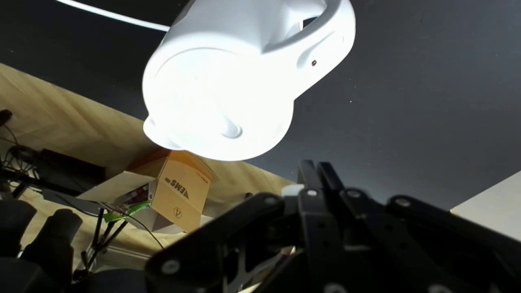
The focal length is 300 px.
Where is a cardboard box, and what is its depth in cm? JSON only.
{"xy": [183, 187], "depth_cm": 152.1}
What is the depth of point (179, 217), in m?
1.444
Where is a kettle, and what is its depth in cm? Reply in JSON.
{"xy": [215, 101], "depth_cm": 23.2}
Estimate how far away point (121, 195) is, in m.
1.514
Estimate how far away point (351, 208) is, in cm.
11.7
